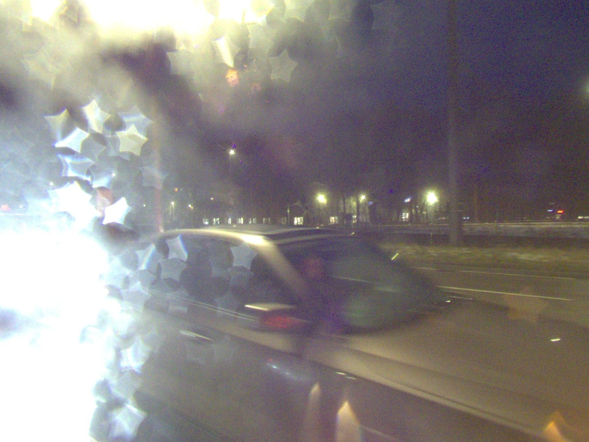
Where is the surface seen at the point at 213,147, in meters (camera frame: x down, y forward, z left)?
(-12.08, 67.03, 13.79)

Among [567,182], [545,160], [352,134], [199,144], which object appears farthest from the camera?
[199,144]

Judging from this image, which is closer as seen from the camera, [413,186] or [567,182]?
[567,182]

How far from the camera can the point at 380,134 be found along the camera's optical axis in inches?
2089

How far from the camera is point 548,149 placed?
4887cm

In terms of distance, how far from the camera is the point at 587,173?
148 feet

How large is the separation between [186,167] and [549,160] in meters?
52.5

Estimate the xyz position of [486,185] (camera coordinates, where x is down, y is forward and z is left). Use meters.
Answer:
(-4.12, 50.12, -22.72)

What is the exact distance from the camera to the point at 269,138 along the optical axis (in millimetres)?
61270

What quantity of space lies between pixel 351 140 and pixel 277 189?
13327 mm

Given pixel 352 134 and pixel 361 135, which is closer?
pixel 361 135

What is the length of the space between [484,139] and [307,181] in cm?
2648

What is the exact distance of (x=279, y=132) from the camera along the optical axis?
6227 cm

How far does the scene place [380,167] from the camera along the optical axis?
5631cm

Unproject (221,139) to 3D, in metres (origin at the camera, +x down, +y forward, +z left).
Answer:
(-12.79, 63.50, 11.88)

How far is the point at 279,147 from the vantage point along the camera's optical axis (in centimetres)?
6102

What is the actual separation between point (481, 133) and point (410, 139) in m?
11.1

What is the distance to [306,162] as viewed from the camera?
2571 inches

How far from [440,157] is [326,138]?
2002 cm

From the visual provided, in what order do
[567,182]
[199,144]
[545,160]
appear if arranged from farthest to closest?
[199,144]
[545,160]
[567,182]

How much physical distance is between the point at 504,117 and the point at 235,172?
130 feet

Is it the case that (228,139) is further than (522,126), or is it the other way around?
(228,139)

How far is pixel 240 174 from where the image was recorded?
65.4 metres
